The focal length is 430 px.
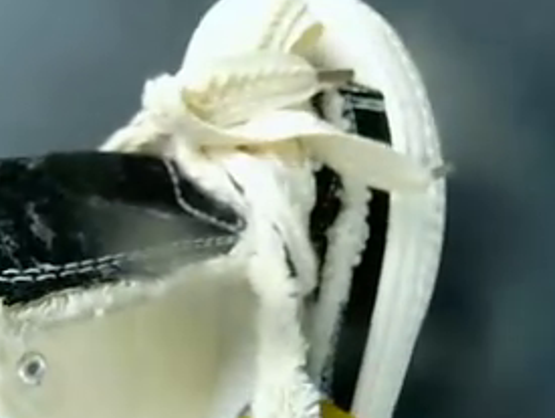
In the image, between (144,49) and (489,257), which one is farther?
(144,49)

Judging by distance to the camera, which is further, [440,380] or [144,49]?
[144,49]

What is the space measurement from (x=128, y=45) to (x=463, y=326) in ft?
0.98

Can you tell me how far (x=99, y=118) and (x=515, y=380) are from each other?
333 mm

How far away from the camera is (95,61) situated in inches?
11.32

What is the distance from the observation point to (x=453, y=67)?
10.31 inches

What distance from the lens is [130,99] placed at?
279 mm

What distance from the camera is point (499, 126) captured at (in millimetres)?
253

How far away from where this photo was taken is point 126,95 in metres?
0.28

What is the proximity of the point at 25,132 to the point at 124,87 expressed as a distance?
0.09 meters

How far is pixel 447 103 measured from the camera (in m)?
0.26

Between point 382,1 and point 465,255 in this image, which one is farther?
point 382,1

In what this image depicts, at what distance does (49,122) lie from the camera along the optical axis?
285 mm

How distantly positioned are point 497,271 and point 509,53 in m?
0.16

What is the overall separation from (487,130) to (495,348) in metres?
0.14

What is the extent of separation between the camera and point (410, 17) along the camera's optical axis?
0.27 meters

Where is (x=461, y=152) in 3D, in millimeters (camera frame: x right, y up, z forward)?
(116, 38, 254)

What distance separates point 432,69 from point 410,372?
0.645 feet

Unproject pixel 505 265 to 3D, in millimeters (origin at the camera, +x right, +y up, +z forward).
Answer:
(143, -33, 241)

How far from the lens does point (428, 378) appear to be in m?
0.24

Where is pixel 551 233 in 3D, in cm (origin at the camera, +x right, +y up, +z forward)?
(18.0, -1.2, 24.0)
